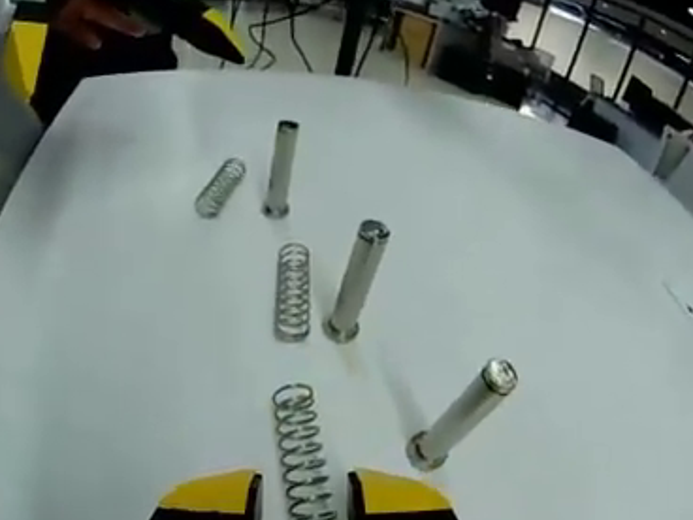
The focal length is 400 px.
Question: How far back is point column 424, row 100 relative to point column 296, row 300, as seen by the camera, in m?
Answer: 0.367 meters

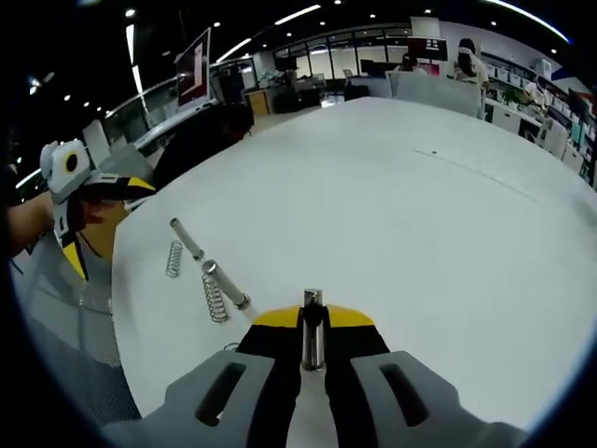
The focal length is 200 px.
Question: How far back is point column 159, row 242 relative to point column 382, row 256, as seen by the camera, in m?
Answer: 0.076 meters

